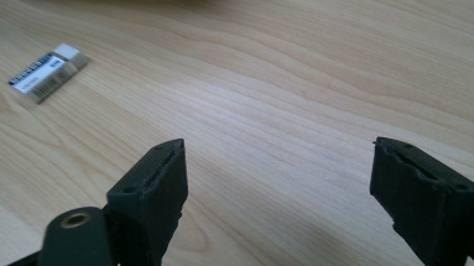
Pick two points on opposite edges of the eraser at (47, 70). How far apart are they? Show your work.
Real size ≈ 2.1 cm
Endpoints: (39, 59), (59, 86)
Apparent size = sqrt((59 - 39)^2 + (86 - 59)^2) = 34 px
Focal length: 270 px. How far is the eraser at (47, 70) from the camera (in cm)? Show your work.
Depth = focal length * real size / apparent size = 270 * 2.1 / 34 = 16.7 cm
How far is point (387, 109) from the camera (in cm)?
16.1
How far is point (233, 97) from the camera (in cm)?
16.8
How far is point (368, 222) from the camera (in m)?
0.13
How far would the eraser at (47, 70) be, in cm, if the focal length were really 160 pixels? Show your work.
Depth = focal length * real size / apparent size = 160 * 2.1 / 34 = 9.9 cm
